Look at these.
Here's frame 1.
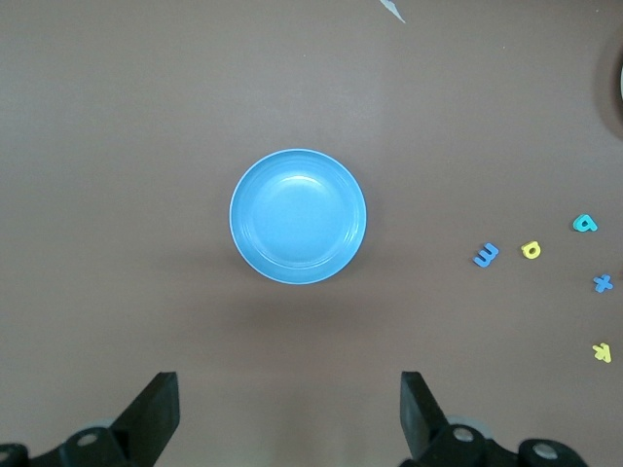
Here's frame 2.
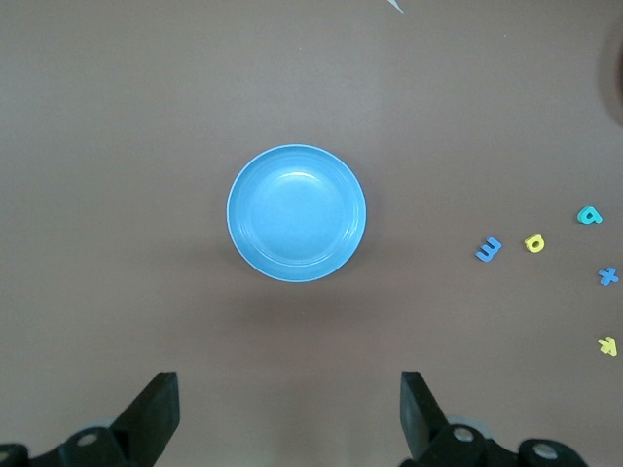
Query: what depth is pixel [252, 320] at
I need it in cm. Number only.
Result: 59
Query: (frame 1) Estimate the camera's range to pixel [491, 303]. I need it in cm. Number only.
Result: 60
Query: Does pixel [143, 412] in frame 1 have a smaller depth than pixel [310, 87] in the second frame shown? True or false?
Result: true
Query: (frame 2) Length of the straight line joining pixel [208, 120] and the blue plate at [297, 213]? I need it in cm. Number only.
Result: 18
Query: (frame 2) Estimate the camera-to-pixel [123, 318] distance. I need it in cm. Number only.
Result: 58
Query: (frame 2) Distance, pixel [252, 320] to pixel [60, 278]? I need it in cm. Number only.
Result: 30
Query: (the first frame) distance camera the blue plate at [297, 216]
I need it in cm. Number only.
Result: 56
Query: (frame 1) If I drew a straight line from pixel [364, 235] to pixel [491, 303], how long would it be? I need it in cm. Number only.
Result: 23
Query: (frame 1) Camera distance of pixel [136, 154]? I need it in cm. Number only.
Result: 55
